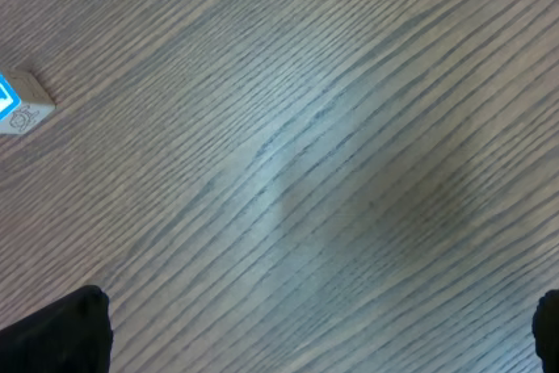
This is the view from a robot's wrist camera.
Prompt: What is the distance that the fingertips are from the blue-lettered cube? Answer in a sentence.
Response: I'd put it at 0.26 m.

